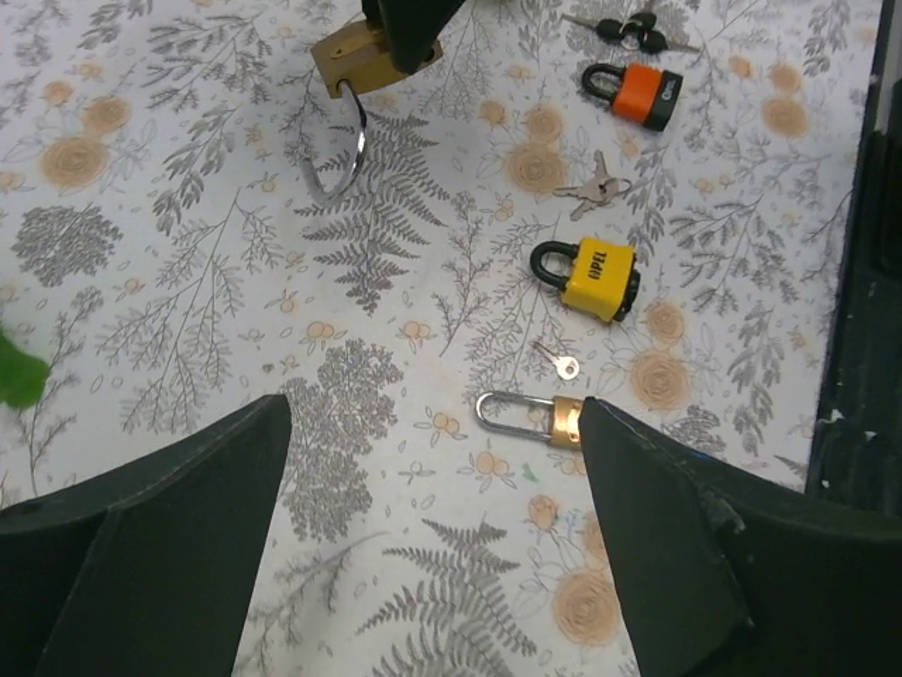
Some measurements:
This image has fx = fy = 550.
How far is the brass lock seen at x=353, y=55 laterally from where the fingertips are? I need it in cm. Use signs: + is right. -4.8
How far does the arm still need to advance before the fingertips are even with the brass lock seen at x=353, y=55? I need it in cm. 23.3
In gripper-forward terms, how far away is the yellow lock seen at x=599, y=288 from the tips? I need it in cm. 16.5
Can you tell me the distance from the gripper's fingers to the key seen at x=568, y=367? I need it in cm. 22.2
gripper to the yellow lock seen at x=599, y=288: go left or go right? right
